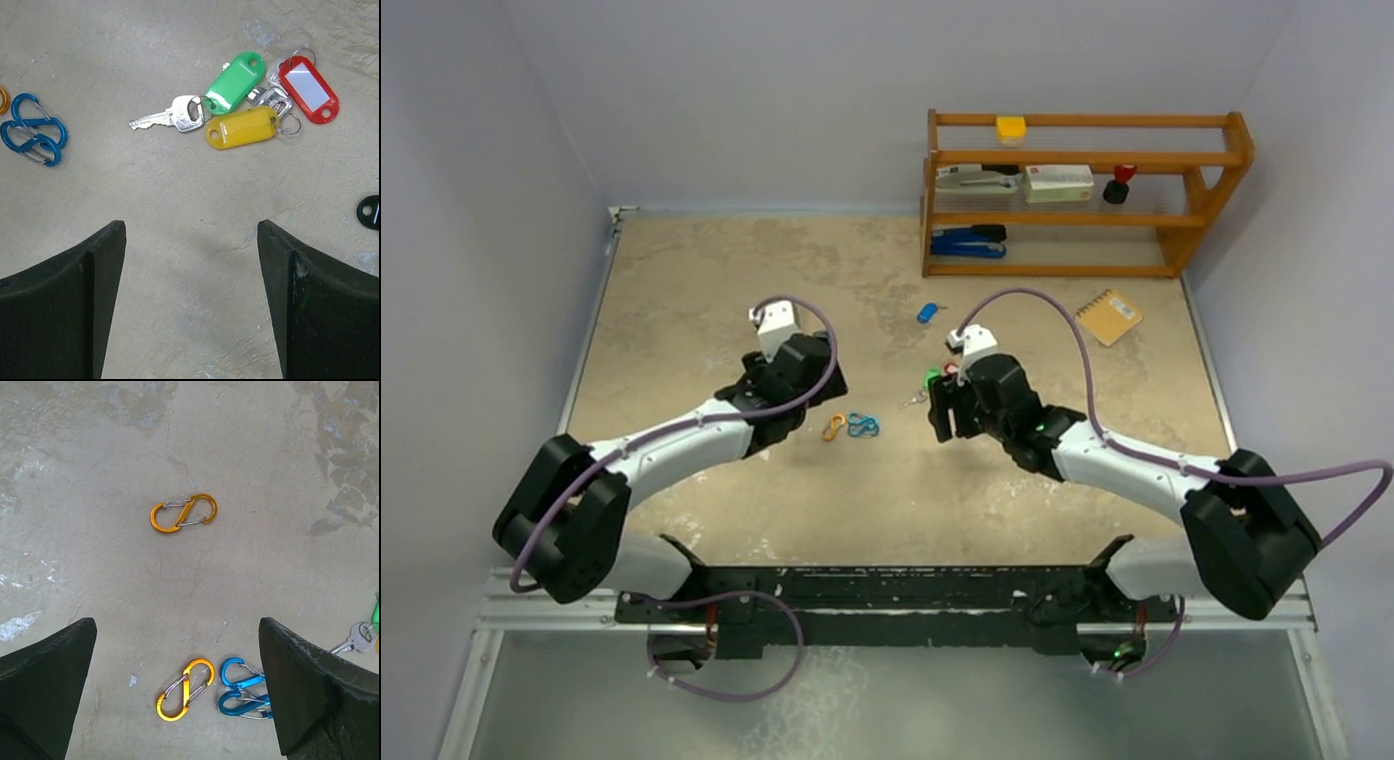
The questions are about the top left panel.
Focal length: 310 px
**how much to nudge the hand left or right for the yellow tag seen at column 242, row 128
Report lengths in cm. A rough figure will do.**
Estimate: 3 cm right.

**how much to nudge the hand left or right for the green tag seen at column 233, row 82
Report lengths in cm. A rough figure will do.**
Estimate: 3 cm right.

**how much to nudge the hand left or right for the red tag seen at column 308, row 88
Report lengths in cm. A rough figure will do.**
Estimate: 8 cm right.

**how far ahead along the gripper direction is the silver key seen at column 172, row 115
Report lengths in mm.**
Around 94 mm forward.

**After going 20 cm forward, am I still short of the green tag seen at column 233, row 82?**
no

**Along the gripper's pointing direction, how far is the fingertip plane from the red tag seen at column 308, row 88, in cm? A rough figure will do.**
Still 10 cm.

